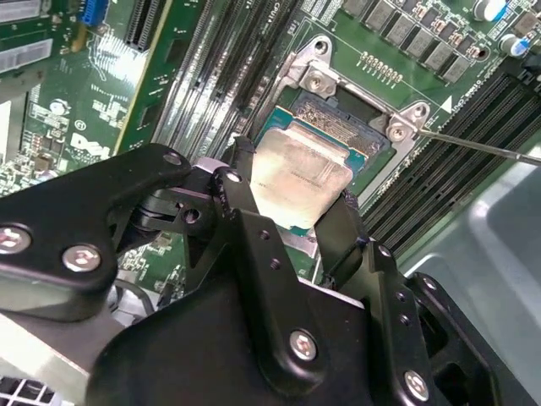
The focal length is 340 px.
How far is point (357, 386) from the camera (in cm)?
6.8
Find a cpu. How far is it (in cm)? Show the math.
Position in the image: (302, 173)
Endpoints: (255, 152), (337, 198)
Size in the image = √((337 - 255)² + (198 - 152)²) = 94 px
Actual size ≈ 4.2 cm
Depth = focal length × actual size / size in the image = 340 × 4.2 / 94 = 15.2 cm
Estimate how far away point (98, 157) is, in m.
0.174
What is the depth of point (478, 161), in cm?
16.9
